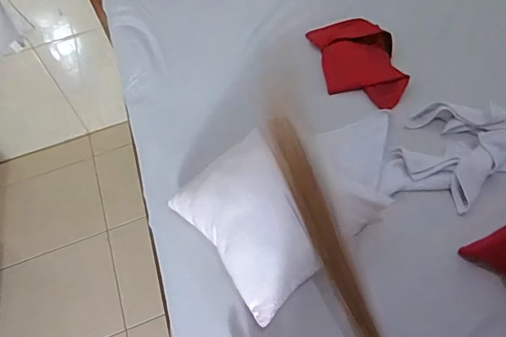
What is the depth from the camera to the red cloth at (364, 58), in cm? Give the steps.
Edges: (350, 19), (387, 109)
Real size parallel to the image plane ≈ 22.7 cm
Size in pixels = sqrt((387 - 350)^2 + (109 - 19)^2) = 97 px
Focal length ≈ 410 px
Distance = focal length * real size / size in pixels = 410 * 22.7 / 97 = 95.9 cm
